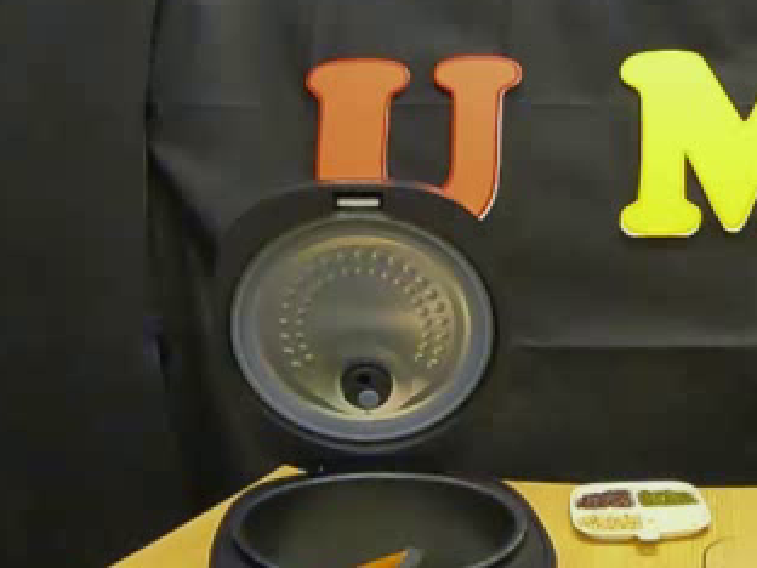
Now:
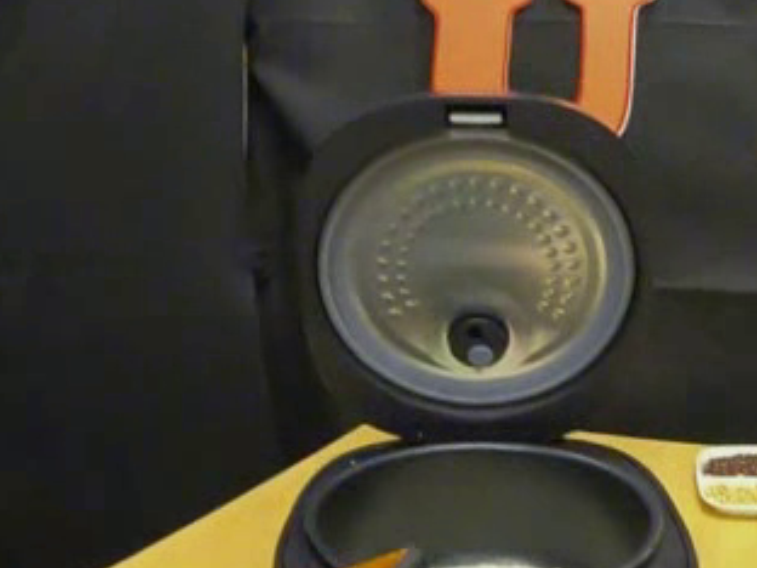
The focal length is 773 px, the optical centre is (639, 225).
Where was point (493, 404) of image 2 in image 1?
[381, 440]
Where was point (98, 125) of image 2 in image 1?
[15, 196]
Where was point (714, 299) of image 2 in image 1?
[576, 354]
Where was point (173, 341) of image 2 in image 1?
[86, 400]
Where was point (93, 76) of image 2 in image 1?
[11, 150]
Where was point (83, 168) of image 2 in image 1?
[3, 237]
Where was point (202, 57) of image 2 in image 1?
[107, 133]
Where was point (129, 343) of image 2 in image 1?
[47, 402]
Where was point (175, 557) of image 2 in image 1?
out of view
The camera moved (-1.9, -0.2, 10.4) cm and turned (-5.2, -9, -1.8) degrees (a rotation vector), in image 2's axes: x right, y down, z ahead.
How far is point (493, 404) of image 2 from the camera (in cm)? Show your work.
Same point in image 1: (381, 440)
Lens distortion: too large to triangulate
Depth ≈ 48.7 cm
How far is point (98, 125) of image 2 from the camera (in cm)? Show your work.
Same point in image 1: (15, 196)
Lens distortion: too large to triangulate
Depth ≈ 78.3 cm
